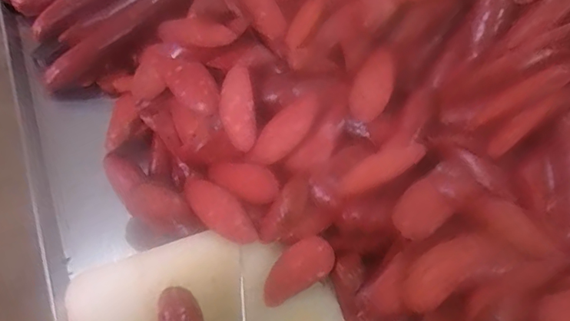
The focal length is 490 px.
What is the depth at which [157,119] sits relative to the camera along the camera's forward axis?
1.760ft

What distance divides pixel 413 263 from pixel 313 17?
0.267 meters

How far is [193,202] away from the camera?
474 millimetres

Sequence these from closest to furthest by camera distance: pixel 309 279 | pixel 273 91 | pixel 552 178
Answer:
pixel 552 178, pixel 309 279, pixel 273 91

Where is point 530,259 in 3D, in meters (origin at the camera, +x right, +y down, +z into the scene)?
(0.185, 0.075, 0.369)

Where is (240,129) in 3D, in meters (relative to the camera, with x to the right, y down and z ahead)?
(-0.045, -0.031, 0.486)

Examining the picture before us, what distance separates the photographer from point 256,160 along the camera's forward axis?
1.553 ft

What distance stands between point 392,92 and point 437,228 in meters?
0.129

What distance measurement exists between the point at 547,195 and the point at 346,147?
6.63 inches

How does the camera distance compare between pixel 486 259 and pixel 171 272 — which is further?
pixel 171 272

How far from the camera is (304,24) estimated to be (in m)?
0.510

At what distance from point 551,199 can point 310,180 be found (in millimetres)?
194

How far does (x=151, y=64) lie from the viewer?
0.546 m

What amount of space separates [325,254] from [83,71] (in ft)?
1.284

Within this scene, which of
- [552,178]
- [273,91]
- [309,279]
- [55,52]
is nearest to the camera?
[552,178]

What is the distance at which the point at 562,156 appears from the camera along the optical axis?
0.366 meters

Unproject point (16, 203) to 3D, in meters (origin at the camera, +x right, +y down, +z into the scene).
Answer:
(-0.836, 0.133, 1.521)

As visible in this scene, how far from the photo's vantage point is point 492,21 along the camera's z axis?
441mm

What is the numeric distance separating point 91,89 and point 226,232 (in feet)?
0.977

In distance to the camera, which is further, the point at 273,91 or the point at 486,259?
the point at 273,91

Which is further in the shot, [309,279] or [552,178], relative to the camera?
[309,279]

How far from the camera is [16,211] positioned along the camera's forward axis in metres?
1.496

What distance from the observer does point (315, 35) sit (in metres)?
0.491
